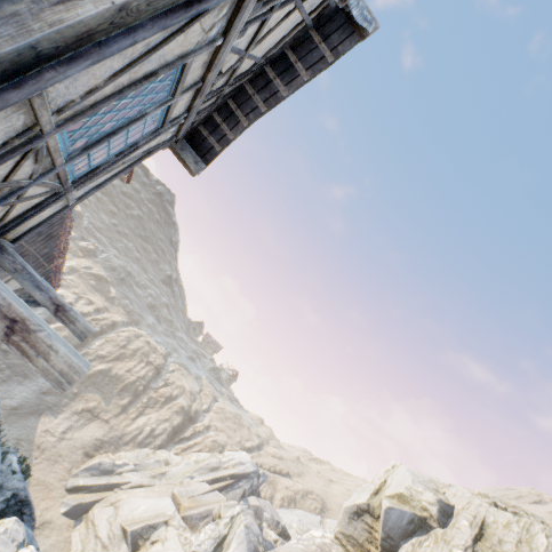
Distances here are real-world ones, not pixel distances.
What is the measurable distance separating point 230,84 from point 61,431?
39.6m

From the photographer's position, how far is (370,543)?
96.4 ft

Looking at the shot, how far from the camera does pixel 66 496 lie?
101ft

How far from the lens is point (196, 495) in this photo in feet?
111

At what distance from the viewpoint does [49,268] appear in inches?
623

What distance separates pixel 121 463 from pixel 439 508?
28.0 m

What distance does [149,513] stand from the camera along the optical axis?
1215 inches

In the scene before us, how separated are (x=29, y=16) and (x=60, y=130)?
1128 mm

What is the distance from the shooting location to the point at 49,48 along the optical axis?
6.71ft

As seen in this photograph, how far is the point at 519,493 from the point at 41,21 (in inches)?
3950

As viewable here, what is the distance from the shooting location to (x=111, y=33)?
2290 mm

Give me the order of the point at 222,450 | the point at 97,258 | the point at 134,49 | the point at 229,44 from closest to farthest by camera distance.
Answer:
the point at 134,49
the point at 229,44
the point at 222,450
the point at 97,258

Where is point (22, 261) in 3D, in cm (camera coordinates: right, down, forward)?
(-300, -20, 455)

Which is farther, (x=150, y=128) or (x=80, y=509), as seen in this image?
(x=80, y=509)

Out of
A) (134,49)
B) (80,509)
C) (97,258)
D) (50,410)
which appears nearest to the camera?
(134,49)

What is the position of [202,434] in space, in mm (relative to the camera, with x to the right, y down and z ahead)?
(-9392, 20711, 50254)

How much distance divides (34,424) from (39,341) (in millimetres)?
39228

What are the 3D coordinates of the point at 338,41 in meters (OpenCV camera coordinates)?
(1.02, -3.77, 5.60)

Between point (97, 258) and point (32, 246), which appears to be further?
point (97, 258)

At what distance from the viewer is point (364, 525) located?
30.3 meters

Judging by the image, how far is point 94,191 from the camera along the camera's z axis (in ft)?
17.7

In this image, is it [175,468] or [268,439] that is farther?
[268,439]

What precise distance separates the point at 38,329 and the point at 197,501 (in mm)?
36692
